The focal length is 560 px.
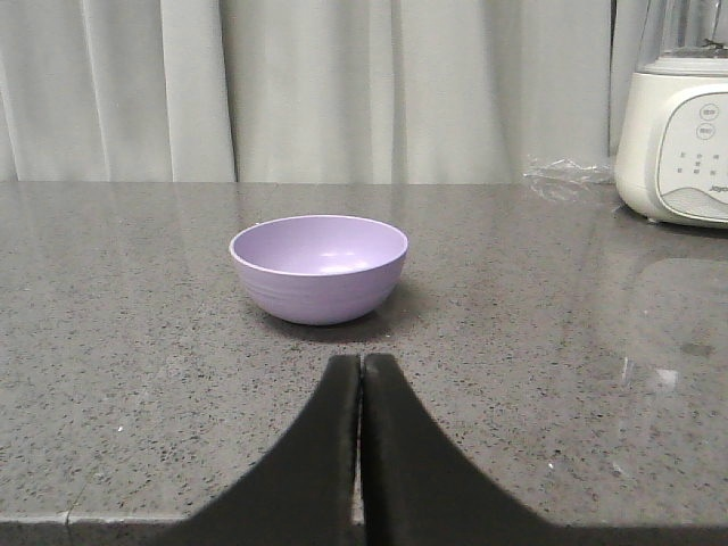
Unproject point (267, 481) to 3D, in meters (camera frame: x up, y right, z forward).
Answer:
(-0.029, -0.012, 0.071)

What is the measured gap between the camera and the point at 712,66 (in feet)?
1.90

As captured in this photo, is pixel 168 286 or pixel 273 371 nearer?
pixel 273 371

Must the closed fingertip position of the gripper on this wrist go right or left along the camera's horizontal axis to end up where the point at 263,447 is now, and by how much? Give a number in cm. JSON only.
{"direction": "left", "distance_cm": 5.2}

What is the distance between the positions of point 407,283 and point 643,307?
189 millimetres

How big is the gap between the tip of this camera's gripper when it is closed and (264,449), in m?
0.19

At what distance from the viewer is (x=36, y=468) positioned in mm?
283

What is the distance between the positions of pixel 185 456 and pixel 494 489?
254 millimetres

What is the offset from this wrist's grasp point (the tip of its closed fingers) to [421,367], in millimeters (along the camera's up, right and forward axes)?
(-44, 38, 247)

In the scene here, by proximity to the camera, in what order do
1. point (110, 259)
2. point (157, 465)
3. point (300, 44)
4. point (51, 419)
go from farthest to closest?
point (300, 44) > point (110, 259) > point (51, 419) > point (157, 465)

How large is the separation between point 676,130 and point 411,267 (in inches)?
12.42

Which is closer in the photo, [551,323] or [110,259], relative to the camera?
[551,323]

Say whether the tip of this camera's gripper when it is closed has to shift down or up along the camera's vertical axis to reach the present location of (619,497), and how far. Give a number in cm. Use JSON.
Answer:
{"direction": "down", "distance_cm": 8.3}

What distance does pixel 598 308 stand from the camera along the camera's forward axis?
0.45m

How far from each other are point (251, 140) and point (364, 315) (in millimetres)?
495

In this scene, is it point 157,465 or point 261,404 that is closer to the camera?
point 157,465

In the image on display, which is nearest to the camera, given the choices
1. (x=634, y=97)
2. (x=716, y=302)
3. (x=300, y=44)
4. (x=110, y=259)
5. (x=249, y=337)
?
(x=249, y=337)

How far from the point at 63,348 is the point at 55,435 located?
0.332ft

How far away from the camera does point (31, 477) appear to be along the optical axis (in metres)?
0.28

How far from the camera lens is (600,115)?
830 millimetres

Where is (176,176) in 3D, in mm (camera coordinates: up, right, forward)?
(118, -279, 852)

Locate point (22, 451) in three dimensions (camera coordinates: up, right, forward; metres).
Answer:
(-0.102, -0.176, 0.295)

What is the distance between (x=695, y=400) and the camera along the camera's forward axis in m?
0.34

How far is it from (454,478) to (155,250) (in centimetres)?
54.9

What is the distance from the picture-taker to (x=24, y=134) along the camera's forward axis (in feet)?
2.72

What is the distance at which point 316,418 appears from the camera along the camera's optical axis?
0.293ft

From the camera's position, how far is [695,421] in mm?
318
